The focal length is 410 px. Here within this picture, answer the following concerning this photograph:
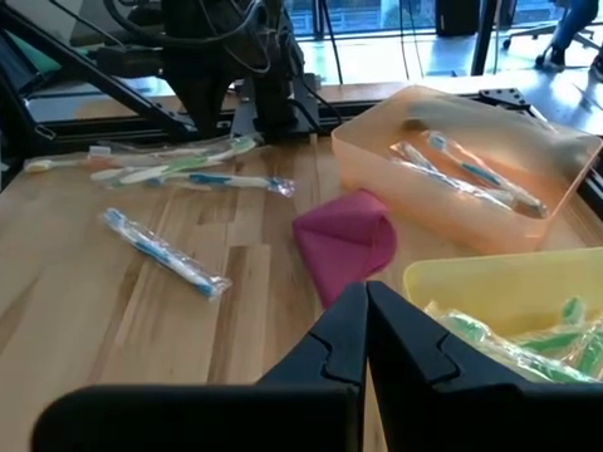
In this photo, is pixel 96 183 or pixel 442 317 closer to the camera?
pixel 442 317

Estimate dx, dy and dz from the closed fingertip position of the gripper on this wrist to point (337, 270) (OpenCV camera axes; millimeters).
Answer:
(16, 24, 277)

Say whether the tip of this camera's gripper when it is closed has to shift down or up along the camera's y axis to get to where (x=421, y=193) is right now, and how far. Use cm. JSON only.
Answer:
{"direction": "up", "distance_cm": 5.3}

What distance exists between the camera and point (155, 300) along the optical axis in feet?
1.293

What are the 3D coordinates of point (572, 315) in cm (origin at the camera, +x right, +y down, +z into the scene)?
(22.4, 7.4, 31.7)

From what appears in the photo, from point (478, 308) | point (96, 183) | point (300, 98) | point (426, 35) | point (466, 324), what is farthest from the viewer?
point (426, 35)

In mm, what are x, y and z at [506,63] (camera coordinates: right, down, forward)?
(1587, -1258, 3002)

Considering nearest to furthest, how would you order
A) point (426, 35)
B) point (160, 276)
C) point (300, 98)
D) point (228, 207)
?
point (160, 276) → point (228, 207) → point (300, 98) → point (426, 35)

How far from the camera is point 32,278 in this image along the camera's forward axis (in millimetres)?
430

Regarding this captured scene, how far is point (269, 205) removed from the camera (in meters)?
0.489

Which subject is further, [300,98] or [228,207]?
[300,98]

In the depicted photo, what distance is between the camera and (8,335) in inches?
14.93

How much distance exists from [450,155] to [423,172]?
0.367 feet

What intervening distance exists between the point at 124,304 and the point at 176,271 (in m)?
0.055

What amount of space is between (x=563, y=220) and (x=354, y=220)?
23.5 centimetres

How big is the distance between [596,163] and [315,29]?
3375 mm

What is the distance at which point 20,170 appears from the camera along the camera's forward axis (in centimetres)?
59.7

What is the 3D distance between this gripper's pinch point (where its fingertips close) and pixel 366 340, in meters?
0.037

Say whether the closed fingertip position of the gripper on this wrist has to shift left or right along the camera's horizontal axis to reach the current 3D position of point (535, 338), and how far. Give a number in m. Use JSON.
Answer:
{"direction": "right", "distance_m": 0.164}

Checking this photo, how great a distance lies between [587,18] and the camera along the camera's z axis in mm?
2591

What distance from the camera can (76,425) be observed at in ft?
0.118

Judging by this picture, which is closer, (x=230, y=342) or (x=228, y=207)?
(x=230, y=342)

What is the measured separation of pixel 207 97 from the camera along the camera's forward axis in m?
0.426

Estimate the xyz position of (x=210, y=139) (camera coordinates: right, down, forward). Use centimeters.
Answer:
(-12.5, -12.0, 57.4)

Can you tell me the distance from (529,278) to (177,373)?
0.970ft

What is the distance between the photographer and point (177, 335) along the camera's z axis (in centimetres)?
36.1

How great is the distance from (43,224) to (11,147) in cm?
18.3
